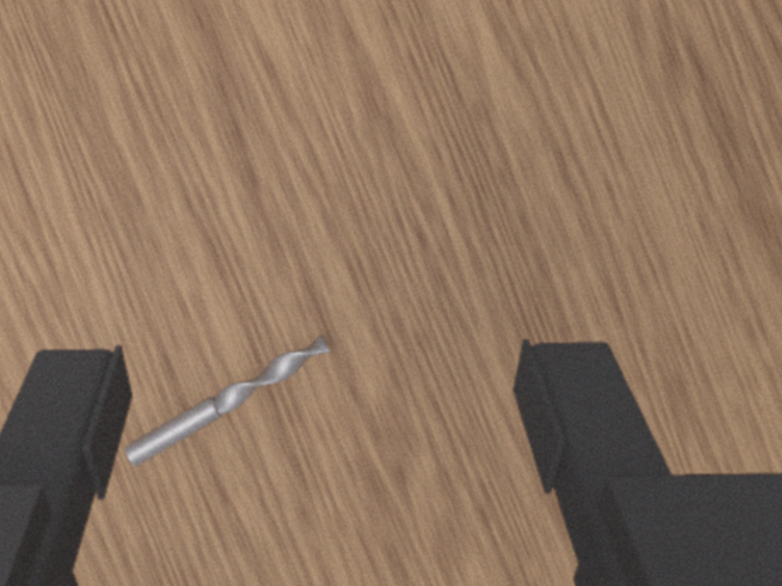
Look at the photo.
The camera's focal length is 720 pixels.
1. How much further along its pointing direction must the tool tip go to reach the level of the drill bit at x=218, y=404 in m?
0.172 metres
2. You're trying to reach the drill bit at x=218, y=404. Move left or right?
Left
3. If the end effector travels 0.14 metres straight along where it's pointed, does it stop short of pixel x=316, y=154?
Yes
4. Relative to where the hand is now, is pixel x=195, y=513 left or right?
Left
